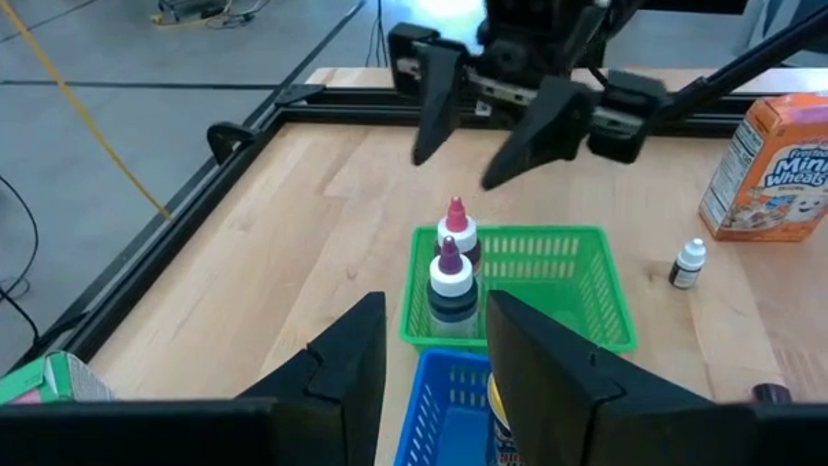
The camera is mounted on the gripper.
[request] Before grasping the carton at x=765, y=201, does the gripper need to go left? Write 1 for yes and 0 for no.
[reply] 0
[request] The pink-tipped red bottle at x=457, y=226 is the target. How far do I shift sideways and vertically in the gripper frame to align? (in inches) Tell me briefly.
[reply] Shift 1.3 inches right and 1.7 inches down.
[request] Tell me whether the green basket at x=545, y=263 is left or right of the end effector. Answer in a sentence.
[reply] To bring the tool in line with the green basket at x=545, y=263, nudge it right.
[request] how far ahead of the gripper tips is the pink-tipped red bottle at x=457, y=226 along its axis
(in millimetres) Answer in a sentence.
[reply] Ignoring sideways offset, the pink-tipped red bottle at x=457, y=226 is ahead of the fingertips along the gripper's axis by 182 millimetres.
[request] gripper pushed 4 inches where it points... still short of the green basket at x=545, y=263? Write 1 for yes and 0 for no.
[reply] 1
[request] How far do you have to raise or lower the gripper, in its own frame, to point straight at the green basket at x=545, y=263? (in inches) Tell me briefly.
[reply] Move 3.9 inches down.
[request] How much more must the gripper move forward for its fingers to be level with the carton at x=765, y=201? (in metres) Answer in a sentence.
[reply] The approach depth from the fingertips to the carton at x=765, y=201 is about 0.249 metres.
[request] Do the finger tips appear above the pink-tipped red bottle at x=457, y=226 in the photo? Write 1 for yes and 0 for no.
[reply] 0.
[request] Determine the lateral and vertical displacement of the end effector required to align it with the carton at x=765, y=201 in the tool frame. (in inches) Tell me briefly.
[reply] Shift 11.5 inches right and 1.8 inches down.
